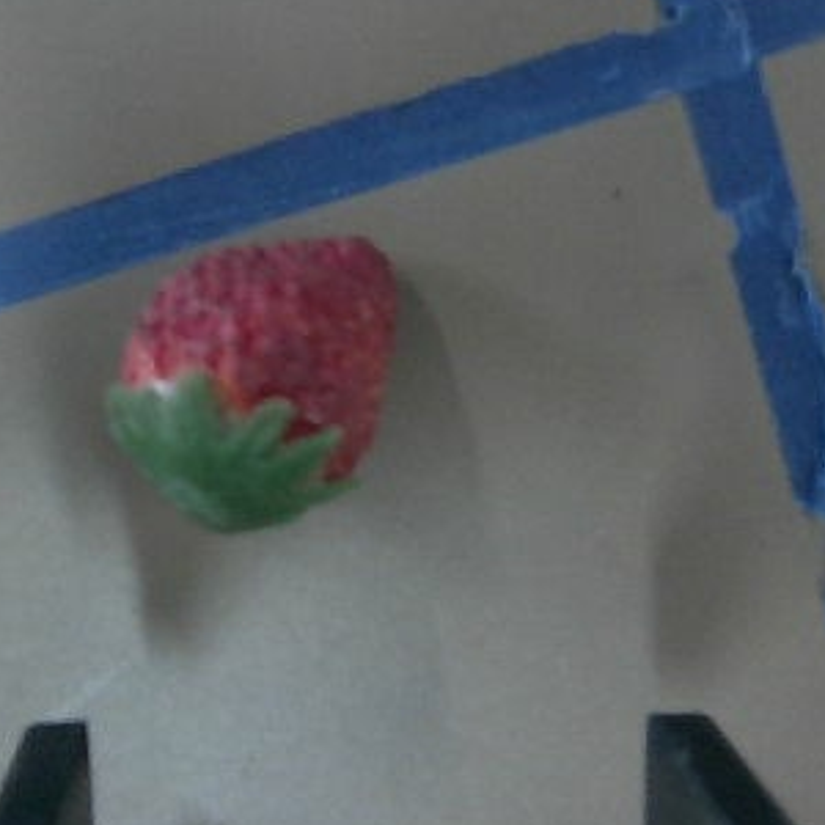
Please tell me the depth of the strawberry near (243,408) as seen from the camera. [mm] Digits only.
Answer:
138
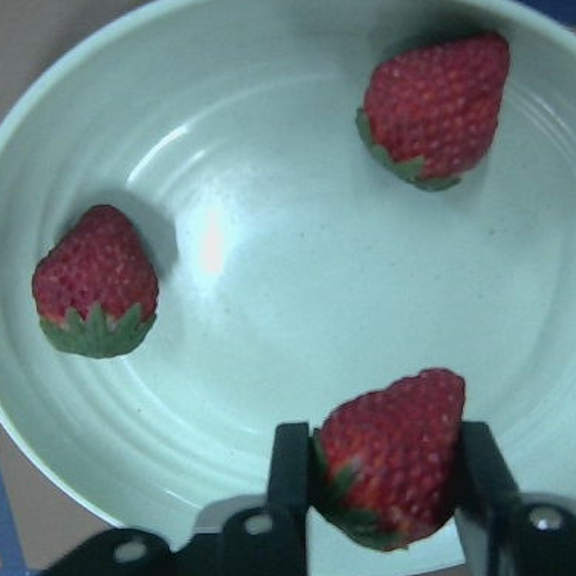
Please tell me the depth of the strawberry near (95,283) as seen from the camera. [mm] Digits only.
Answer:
174
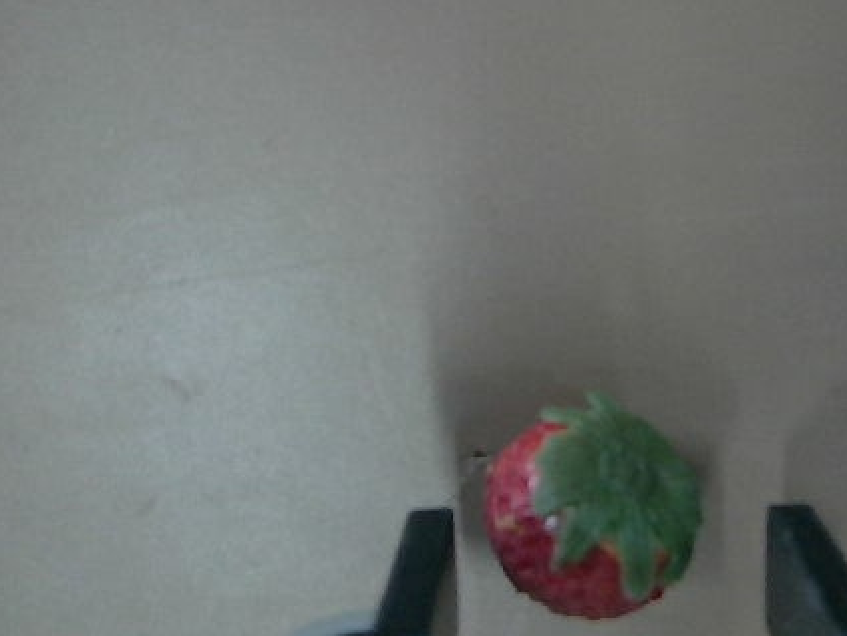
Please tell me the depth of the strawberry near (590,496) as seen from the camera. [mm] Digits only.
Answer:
136
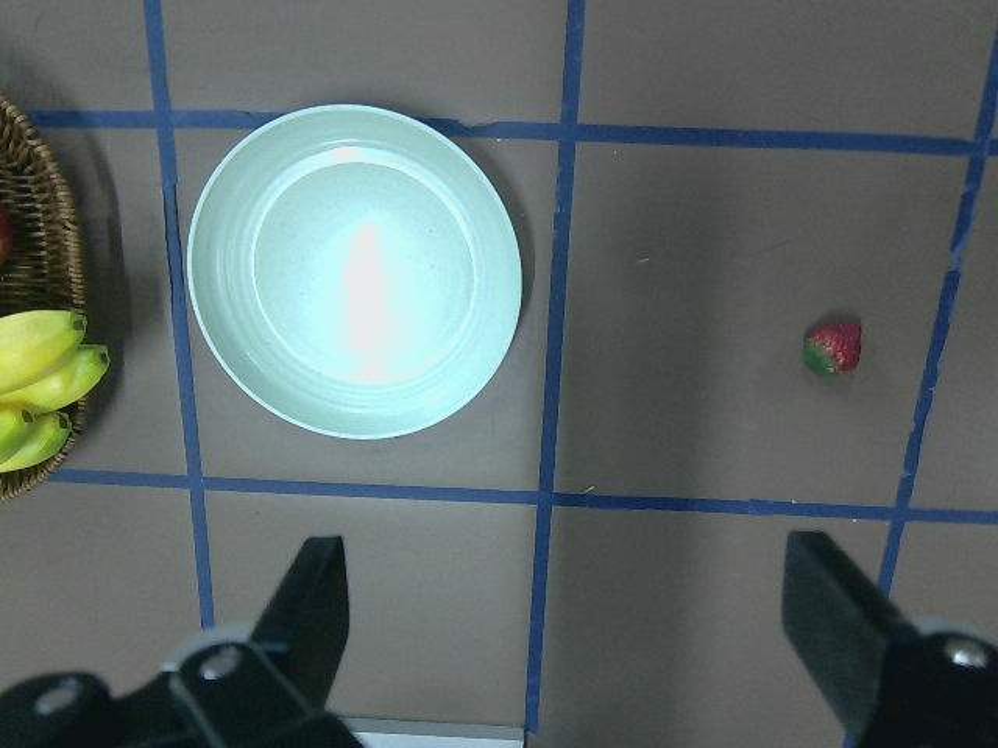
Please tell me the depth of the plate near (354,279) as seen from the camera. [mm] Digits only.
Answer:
446
